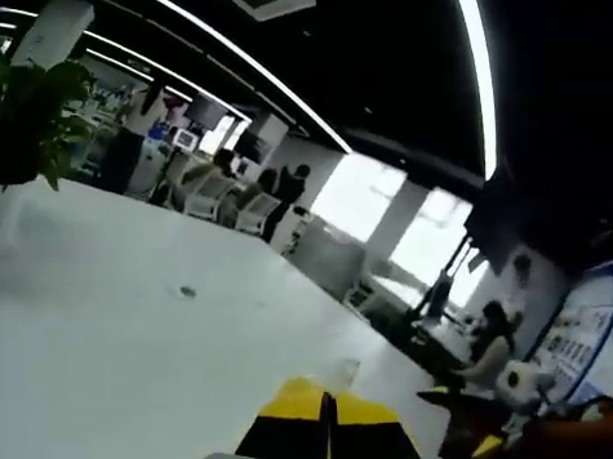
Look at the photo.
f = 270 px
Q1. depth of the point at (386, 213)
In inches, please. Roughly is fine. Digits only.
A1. 211

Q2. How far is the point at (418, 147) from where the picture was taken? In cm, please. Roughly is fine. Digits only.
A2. 433

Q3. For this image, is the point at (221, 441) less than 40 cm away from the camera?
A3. yes

